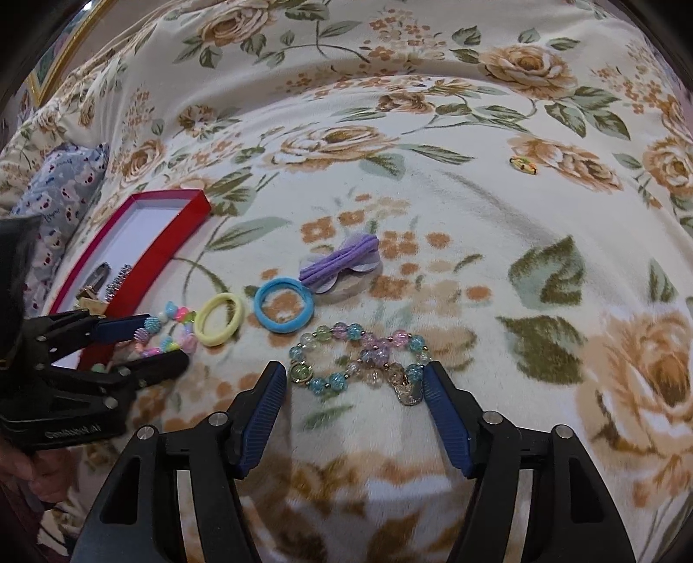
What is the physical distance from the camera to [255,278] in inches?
6.93

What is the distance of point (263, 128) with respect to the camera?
0.353m

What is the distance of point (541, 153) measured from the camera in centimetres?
20.8

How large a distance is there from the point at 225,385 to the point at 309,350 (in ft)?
0.167

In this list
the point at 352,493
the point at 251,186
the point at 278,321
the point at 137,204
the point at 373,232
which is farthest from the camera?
the point at 137,204

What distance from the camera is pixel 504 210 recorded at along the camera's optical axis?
6.34 inches

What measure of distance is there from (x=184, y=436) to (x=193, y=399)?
0.225 feet

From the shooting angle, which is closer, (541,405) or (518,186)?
(541,405)

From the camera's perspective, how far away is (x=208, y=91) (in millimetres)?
376

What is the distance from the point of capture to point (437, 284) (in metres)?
0.143

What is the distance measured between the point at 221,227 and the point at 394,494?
0.811 ft

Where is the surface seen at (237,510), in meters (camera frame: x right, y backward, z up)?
(-0.026, -0.042, -0.049)

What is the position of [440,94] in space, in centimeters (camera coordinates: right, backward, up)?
(14.1, -31.5, 32.1)

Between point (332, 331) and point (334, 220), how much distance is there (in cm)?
9.2

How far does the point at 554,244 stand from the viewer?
0.135m

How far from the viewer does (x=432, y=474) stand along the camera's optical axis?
0.086 meters

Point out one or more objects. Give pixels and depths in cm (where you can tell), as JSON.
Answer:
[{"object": "clear bead bracelet", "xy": [364, 360]}, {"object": "red box", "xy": [143, 243], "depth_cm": 24.7}, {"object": "multicolored bead bracelet", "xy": [167, 334]}]

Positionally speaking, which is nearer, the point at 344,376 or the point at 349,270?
the point at 344,376
